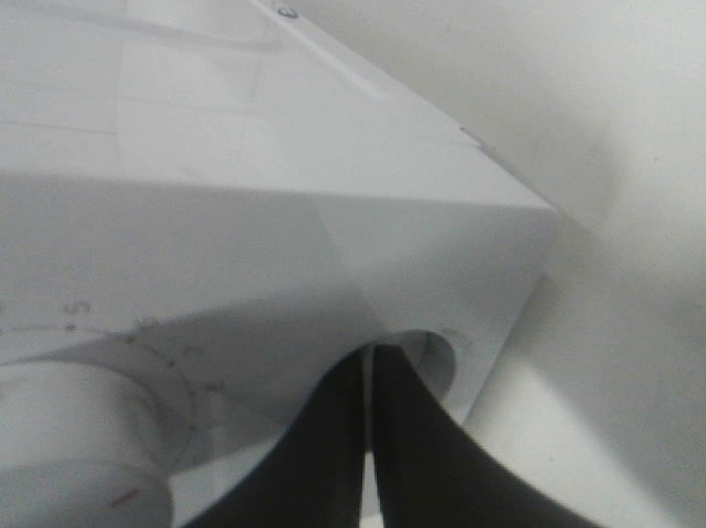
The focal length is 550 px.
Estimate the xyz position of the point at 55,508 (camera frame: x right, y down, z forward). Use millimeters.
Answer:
(-37, 30, 71)

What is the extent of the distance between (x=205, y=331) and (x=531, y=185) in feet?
0.322

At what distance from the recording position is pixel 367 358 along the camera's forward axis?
0.357 feet

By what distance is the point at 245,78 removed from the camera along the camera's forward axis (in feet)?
0.411

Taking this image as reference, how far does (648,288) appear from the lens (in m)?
0.120

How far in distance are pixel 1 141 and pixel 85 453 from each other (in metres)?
0.039

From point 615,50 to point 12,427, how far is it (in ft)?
0.446

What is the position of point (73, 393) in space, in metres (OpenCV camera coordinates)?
(-0.037, 0.017, 0.075)

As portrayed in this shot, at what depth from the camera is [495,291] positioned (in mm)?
114

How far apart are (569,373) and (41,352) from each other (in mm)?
114

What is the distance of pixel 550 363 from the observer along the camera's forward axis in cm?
14.3

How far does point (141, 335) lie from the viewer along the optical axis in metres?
0.082

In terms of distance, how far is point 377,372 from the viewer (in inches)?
4.11

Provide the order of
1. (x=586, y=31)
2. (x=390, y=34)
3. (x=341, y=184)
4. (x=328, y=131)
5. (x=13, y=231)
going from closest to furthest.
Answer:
(x=13, y=231), (x=341, y=184), (x=328, y=131), (x=586, y=31), (x=390, y=34)

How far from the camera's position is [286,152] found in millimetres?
92

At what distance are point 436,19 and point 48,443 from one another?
0.170 m

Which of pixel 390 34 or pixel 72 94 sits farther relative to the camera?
pixel 390 34

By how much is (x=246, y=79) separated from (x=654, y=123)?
90 millimetres

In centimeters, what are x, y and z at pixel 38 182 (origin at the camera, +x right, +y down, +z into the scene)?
(-3.6, -0.9, 6.4)

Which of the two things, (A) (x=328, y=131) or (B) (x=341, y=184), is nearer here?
(B) (x=341, y=184)

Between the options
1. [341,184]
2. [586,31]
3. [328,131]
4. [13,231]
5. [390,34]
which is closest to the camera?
[13,231]

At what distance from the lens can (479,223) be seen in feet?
0.329

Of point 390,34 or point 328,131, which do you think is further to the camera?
point 390,34
